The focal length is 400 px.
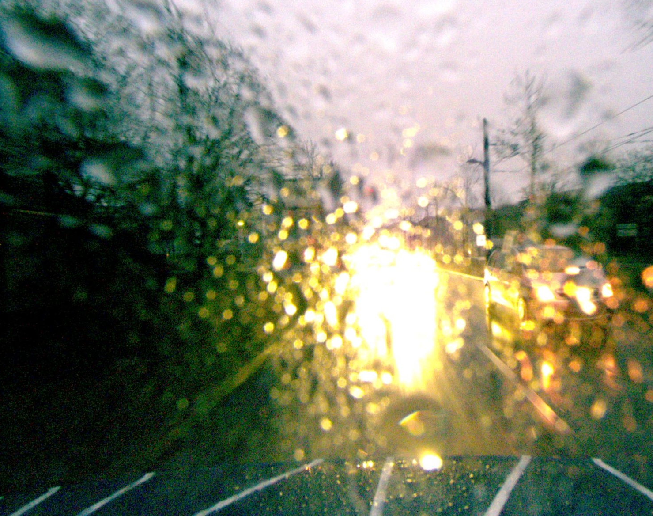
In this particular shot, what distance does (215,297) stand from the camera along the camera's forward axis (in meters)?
13.0

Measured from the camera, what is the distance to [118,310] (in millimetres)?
7480

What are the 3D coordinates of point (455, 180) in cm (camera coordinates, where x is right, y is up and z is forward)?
(863, 513, 2546)

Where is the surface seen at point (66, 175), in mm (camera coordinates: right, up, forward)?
(-4982, 1622, 8847)

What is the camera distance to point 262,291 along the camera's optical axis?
50.8 ft

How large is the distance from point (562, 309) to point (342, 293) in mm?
10005

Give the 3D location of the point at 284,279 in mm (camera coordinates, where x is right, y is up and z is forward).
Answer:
(-2088, -1164, 22518)

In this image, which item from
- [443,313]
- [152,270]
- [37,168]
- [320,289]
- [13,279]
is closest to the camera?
[13,279]

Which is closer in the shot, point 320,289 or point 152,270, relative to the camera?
point 152,270

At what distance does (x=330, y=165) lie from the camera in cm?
3821

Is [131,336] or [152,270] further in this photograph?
[152,270]

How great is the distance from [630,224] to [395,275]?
3353cm

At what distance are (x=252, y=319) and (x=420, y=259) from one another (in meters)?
26.1

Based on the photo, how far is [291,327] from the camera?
864 centimetres

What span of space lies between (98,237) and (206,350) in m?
6.57

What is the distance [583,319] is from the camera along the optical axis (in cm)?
712

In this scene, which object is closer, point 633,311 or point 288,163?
point 633,311

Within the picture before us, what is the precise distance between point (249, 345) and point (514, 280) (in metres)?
5.39

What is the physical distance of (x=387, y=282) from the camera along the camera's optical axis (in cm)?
1660

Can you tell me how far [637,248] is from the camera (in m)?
36.8

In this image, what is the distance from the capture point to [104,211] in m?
18.3

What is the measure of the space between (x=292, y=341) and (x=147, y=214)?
46.5 metres

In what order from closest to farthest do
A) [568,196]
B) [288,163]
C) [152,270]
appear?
[152,270] → [288,163] → [568,196]
